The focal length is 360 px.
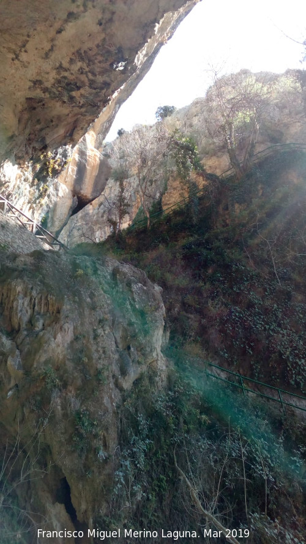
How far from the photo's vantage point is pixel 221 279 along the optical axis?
13.5m

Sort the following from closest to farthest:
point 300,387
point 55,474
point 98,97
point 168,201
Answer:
1. point 55,474
2. point 98,97
3. point 300,387
4. point 168,201

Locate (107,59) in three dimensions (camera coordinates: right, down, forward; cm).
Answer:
(-101, -469, 787)

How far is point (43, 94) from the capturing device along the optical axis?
8938 mm

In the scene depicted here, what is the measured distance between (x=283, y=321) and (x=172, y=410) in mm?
6163

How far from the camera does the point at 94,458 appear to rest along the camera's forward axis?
6004 mm

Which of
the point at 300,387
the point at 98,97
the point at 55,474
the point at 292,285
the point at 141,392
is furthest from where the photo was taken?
the point at 292,285

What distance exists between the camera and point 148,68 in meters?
15.5

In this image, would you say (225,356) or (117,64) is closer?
(117,64)

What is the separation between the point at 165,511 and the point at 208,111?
2226 centimetres

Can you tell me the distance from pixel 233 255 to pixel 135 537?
34.7 ft

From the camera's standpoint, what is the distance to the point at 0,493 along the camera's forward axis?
539 centimetres

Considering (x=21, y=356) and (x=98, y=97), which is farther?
(x=98, y=97)

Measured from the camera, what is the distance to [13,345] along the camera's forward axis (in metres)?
6.57

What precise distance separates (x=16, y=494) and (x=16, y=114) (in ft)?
30.3

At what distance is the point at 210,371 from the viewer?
10336 millimetres

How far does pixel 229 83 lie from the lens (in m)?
19.7

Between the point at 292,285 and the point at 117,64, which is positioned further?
the point at 292,285

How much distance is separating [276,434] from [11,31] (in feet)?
35.3

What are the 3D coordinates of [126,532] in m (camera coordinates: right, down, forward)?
(-0.42, 4.12, 5.64)

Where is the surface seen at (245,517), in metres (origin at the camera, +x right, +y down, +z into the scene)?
(1.76, 4.65, 6.74)

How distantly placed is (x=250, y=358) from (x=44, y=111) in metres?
9.80

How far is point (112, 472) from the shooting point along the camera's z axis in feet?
19.9
